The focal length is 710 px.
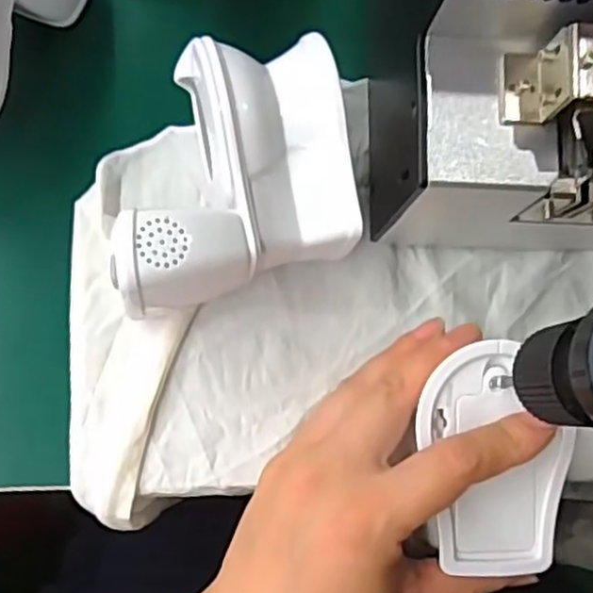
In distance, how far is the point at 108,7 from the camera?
33.5 cm

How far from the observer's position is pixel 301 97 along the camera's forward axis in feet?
0.93

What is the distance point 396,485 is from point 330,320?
97 millimetres

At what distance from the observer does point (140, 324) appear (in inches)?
12.13

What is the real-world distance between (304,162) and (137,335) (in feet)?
0.34

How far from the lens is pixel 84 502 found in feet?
0.98

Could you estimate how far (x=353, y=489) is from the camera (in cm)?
25.2

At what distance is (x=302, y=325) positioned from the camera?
32.3 centimetres

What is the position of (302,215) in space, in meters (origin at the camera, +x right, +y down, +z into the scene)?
(0.002, -0.031, 0.284)

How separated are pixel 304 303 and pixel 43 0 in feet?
0.55

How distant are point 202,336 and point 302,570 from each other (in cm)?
11.3

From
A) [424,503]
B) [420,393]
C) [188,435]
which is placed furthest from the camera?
[188,435]

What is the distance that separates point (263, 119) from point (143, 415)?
0.428 feet

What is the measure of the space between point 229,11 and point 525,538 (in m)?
0.27

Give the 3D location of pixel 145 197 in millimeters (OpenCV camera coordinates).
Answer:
(-68, -43, 324)

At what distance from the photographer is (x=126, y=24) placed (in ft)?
1.12

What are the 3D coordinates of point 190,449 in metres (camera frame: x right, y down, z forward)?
(-0.046, 0.067, 0.305)

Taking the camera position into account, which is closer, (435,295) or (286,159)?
(286,159)

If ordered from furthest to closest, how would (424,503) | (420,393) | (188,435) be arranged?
(188,435)
(420,393)
(424,503)

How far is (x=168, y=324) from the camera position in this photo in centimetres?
30.8

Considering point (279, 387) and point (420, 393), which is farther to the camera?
point (279, 387)

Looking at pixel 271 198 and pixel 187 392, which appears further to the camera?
pixel 187 392

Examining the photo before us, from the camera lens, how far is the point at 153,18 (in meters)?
0.35
